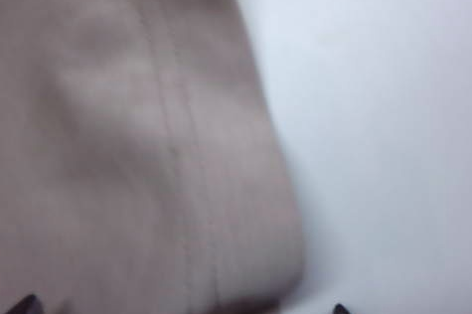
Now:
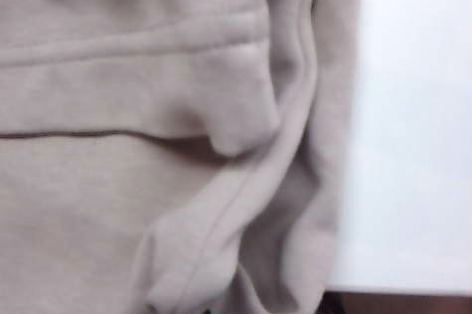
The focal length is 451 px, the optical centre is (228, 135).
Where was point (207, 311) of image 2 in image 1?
on the gripper
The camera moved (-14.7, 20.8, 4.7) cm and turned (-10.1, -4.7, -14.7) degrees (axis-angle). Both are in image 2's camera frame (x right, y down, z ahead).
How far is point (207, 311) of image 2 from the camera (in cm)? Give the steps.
Same point in image 1: it moves with the camera, so can't triangulate
Depth ≈ 9.2 cm
